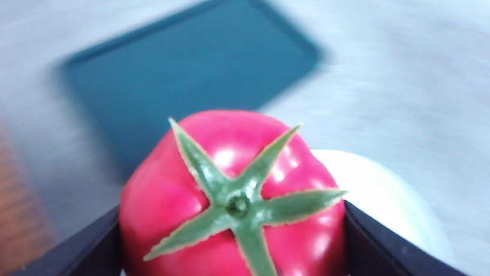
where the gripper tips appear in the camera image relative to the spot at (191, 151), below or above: below
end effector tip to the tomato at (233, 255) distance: 2.2 cm
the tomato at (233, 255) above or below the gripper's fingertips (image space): below
